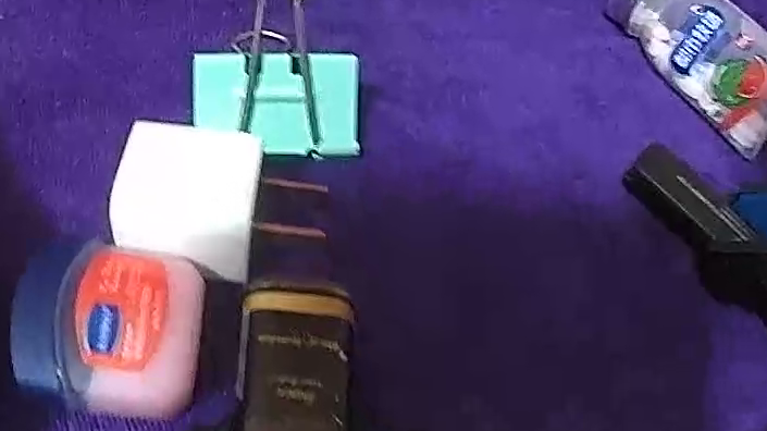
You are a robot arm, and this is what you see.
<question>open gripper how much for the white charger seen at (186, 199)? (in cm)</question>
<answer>approx. 2.9 centimetres</answer>
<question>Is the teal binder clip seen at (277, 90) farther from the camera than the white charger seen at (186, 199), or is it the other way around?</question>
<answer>the teal binder clip</answer>
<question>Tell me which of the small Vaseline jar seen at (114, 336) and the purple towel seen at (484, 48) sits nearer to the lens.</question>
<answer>the small Vaseline jar</answer>
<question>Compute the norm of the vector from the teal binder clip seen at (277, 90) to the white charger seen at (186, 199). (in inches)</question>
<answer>approx. 1.9 inches</answer>
